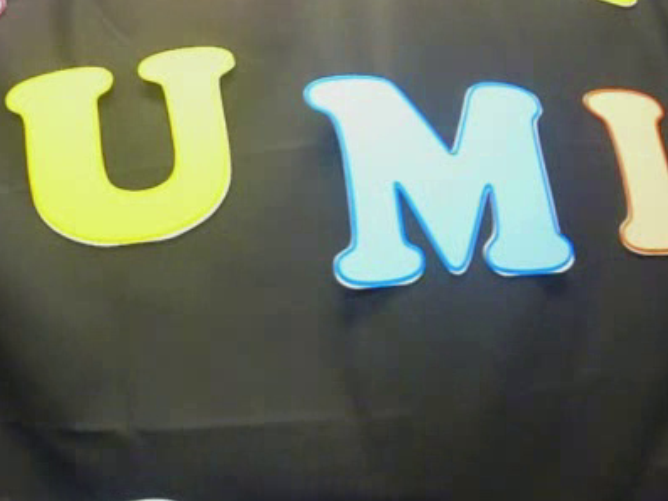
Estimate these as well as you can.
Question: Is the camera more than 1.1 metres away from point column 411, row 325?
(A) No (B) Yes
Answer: A

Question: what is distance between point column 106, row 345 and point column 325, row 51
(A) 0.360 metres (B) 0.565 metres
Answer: B

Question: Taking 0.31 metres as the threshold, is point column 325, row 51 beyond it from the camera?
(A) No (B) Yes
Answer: B

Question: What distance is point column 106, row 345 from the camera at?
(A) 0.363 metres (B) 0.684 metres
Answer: B

